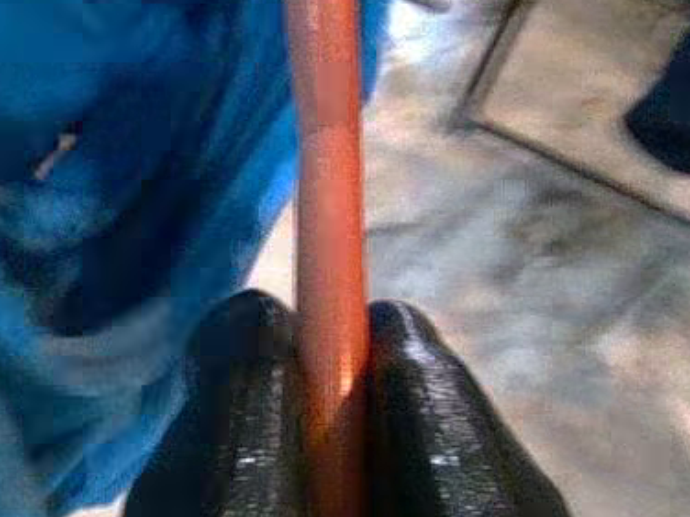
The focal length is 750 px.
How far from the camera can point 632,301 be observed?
116.8 cm

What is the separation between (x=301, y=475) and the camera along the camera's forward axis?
0.06 metres

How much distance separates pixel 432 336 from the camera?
0.279 feet

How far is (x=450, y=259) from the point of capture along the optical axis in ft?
3.75

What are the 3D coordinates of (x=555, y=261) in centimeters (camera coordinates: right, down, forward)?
(31.8, 0.7, 119.0)

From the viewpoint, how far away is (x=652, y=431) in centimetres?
102.3

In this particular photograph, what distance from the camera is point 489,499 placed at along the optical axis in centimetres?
6.2

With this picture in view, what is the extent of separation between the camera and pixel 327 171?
0.09 m

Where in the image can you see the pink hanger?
[325, 253]

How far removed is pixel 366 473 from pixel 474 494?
1.2 centimetres

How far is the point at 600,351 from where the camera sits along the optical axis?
3.575 feet

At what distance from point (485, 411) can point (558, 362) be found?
1035 millimetres

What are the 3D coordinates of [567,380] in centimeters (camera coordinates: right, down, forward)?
(30.0, 16.8, 104.3)
